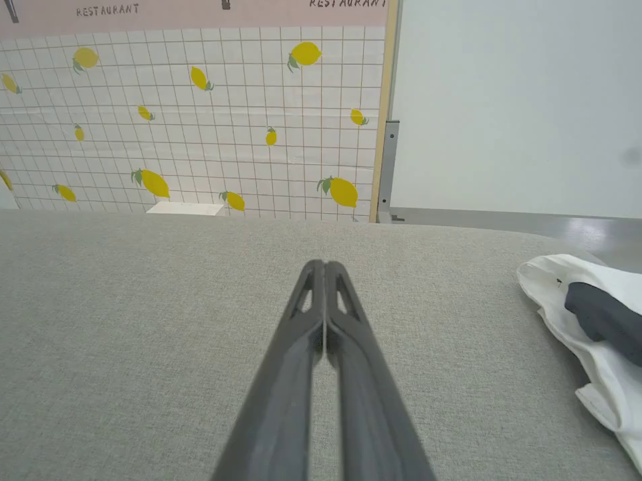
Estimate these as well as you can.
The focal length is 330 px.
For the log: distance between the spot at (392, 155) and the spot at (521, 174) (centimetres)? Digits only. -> 41.4
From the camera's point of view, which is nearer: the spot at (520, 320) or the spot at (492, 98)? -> spot at (520, 320)
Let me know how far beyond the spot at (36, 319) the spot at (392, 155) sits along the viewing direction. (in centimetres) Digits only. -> 76.2
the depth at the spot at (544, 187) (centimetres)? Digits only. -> 106.8
